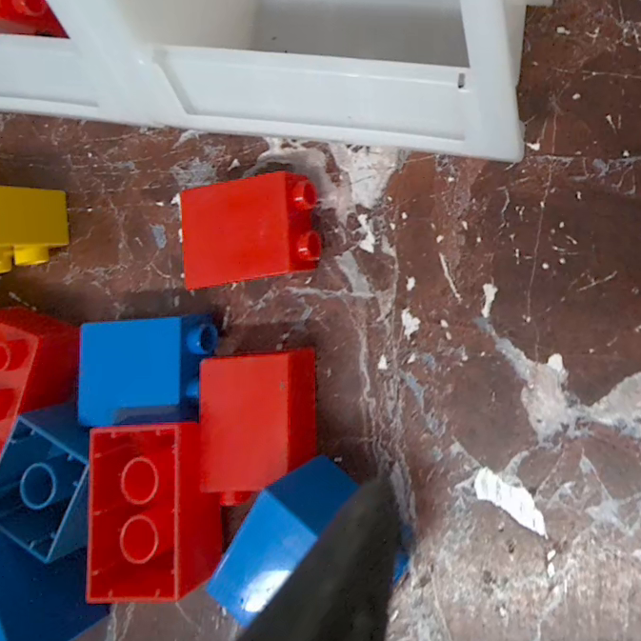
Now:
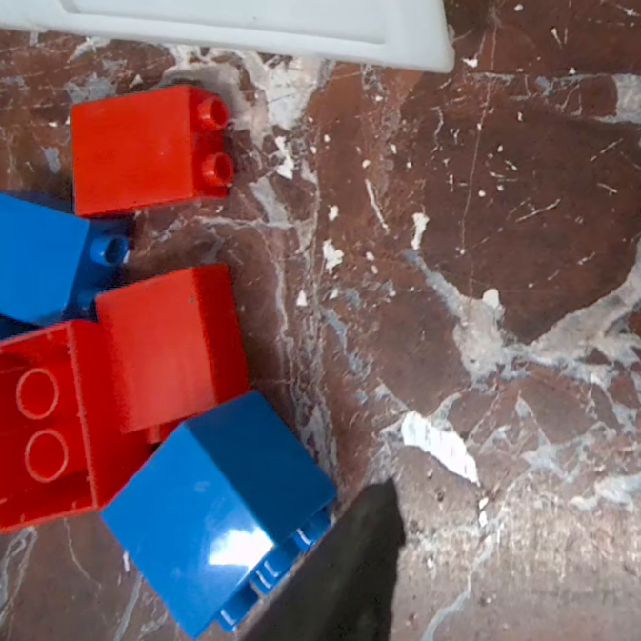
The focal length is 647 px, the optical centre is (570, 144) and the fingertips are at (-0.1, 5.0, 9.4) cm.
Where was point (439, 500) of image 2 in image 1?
[510, 552]
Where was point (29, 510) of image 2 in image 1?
[117, 587]
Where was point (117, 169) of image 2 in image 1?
[221, 248]
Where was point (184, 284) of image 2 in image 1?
[271, 365]
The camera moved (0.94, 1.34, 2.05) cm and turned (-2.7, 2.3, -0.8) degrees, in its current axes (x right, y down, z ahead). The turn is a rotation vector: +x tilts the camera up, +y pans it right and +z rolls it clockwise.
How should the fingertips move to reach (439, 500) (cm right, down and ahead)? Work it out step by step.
Match in image 1: (510, 552)
Lens distortion: small
With the camera's turn undone = (510, 552) rotated by (2.7, -2.3, 0.8) degrees = (480, 511)
Parallax in x = 480 - 439 = 41 px
Pixels from centre = 480 - 570 = -90 px
Depth = (focal length * move right - pixels from centre * move ahead) / parallax = (647 * 0.94 - (-90) * 2.05) / 41 = (608.18 - (-184.5)) / 41 = 792.68 / 41 = 19.3 cm
Right of the camera ~ -3.9 cm
Down from the camera ~ 9.9 cm
From the fingertips = (right, down, depth) - fingertips = (-3.9, 9.9, 19.3) - (-0.1, 5.0, 9.4) = (-3.8, 4.9, 9.9) cm
If I closed now, would that point be between the fingertips? no
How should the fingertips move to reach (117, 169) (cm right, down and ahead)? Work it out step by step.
Match in image 1: (221, 248)
Lens distortion: small
With the camera's turn undone = (221, 248) rotated by (2.7, -2.3, 0.8) degrees = (188, 214)
Parallax in x = 188 - 117 = 71 px
Pixels from centre = 188 - 570 = -382 px
Depth = (focal length * move right - pixels from centre * move ahead) / parallax = (647 * 0.94 - (-382) * 2.05) / 71 = (608.18 - (-783.1)) / 71 = 1391.28 / 71 = 19.6 cm
Right of the camera = (x - centre x) * depth / focal length = (117 - 570) * 19.6 / 647 = -13.7 cm
Down from the camera = (y - centre y) * depth / focal length = (169 - 144) * 19.6 / 647 = 0.8 cm
From the fingertips = (right, down, depth) - fingertips = (-13.7, 0.8, 19.6) - (-0.1, 5.0, 9.4) = (-13.6, -4.2, 10.2) cm
If I closed now, would that point be between the fingertips? no
